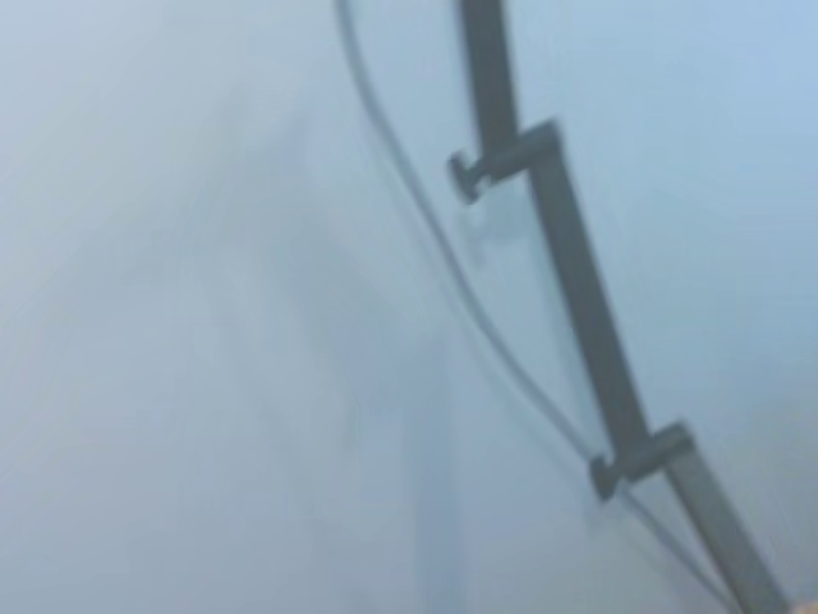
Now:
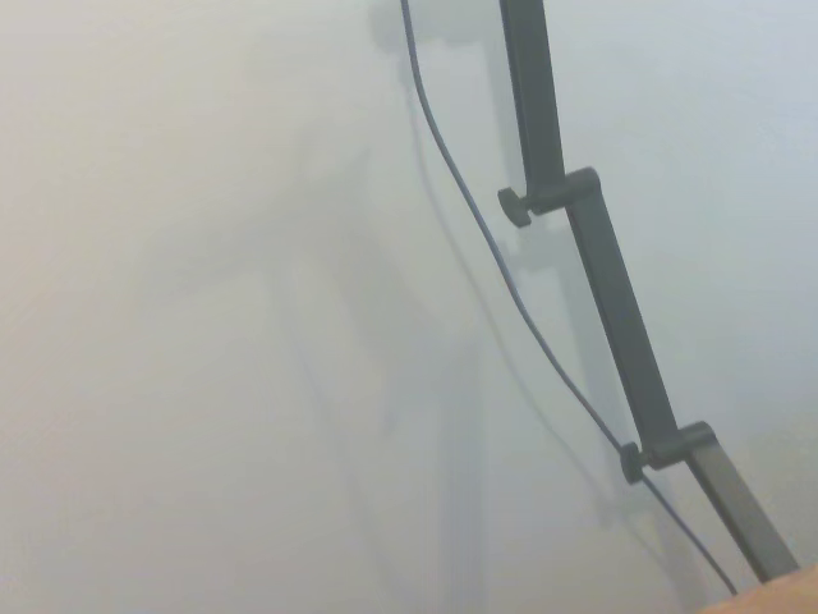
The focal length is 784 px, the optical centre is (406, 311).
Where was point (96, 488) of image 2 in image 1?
[44, 511]
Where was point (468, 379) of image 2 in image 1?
[435, 371]
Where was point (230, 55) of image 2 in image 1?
[133, 39]
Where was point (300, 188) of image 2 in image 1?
[229, 180]
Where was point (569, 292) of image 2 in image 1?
[541, 270]
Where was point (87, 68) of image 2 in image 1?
out of view
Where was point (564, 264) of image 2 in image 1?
[533, 240]
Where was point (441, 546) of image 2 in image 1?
[420, 545]
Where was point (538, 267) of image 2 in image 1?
[504, 246]
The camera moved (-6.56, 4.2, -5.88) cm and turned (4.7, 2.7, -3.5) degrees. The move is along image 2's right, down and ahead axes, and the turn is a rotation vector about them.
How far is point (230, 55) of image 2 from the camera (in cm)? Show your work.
In image 1: (133, 39)
Lens distortion: small
Corrected for the turn = (133, 39) rotated by (-4.7, -2.7, 3.5) degrees = (114, 88)
Disparity in x = 114 - 230 = -116 px
Pixels from centre = 114 - 406 = -292 px
Depth = (focal length * move right - pixels from centre * move ahead) / disparity = (784 * (-6.56) - (-292) * (-5.88)) / (-116) = (-5143.04 - 1716.96) / (-116) = -6860 / (-116) = 59.1 cm
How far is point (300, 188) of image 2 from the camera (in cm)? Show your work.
In image 1: (229, 180)
Lens distortion: small
Corrected for the turn = (229, 180) rotated by (-4.7, -2.7, 3.5) degrees = (198, 233)
Disparity in x = 198 - 300 = -102 px
Pixels from centre = 198 - 406 = -208 px
Depth = (focal length * move right - pixels from centre * move ahead) / disparity = (784 * (-6.56) - (-208) * (-5.88)) / (-102) = (-5143.04 - 1223.04) / (-102) = -6366.08 / (-102) = 62.4 cm
